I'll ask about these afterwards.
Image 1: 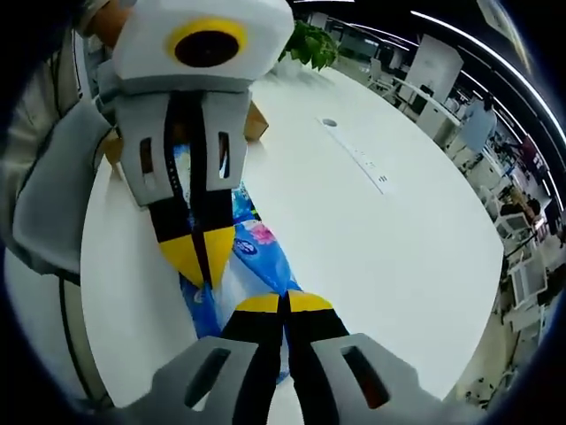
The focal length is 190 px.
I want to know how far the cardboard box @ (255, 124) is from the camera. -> Estimated at 306mm.
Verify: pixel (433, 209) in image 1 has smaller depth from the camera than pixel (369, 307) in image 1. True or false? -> False.
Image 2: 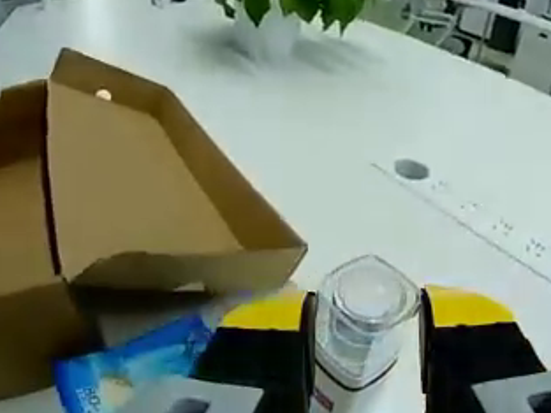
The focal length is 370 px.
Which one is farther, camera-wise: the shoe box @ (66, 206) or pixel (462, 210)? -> Pixel (462, 210) is further.
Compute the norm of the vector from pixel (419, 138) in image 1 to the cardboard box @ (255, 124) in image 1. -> About 663mm.
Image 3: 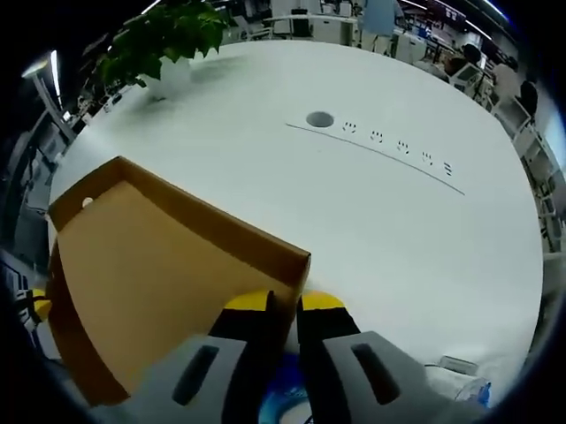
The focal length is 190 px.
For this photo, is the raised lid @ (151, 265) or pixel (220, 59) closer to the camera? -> It's the raised lid @ (151, 265).
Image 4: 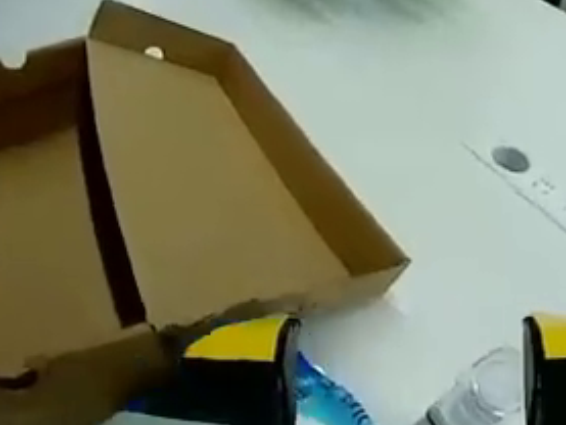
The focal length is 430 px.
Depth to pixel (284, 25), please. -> 568mm, roughly.
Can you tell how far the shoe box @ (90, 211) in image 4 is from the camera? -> It's about 329mm away.
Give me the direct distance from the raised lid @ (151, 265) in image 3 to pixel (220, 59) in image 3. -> They're about 697mm apart.
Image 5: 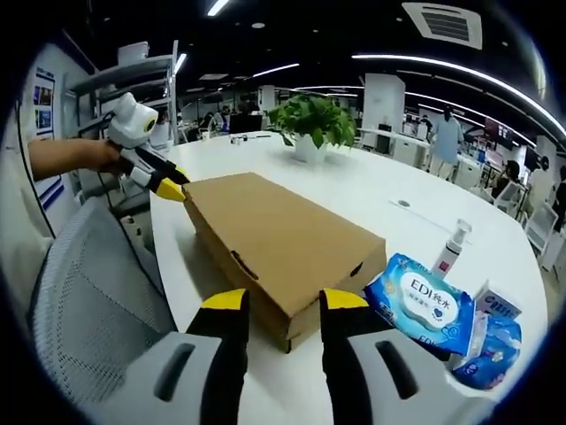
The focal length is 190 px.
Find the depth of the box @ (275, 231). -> Close to 189mm.
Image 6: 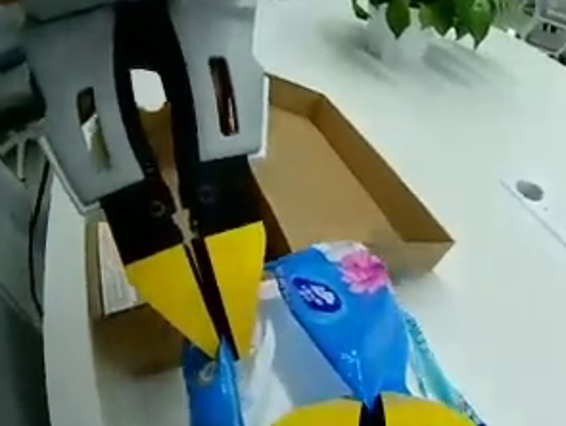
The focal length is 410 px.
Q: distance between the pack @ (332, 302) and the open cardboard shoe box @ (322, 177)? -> ~289mm
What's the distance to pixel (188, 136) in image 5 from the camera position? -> It's about 4609mm away.
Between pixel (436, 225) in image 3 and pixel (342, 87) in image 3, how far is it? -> It comes to 299mm.
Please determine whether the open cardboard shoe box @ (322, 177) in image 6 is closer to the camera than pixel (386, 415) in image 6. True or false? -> False.
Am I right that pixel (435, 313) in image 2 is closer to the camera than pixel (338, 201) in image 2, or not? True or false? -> True.
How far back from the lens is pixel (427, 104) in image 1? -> About 1872mm from the camera.
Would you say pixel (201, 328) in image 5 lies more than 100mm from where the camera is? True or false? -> False.
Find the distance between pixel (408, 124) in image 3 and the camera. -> Estimated at 242mm.
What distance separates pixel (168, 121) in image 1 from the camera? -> 79mm or so.
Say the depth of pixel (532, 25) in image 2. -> I'd say 2127mm.
